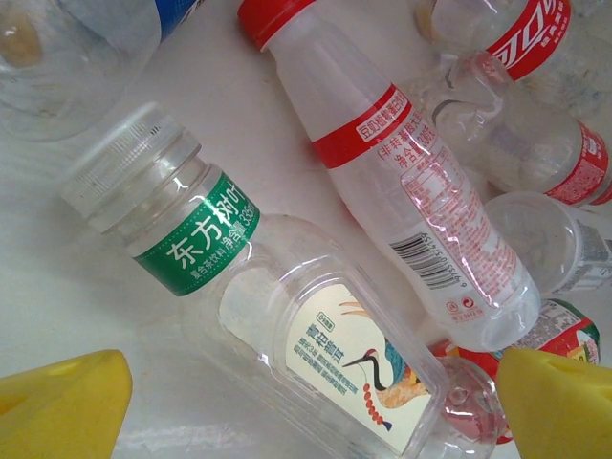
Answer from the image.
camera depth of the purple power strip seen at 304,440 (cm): not found
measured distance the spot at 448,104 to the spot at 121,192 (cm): 15.6
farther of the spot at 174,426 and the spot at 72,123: spot at 174,426
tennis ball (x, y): no tennis ball visible
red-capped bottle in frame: yes
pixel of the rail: not in frame
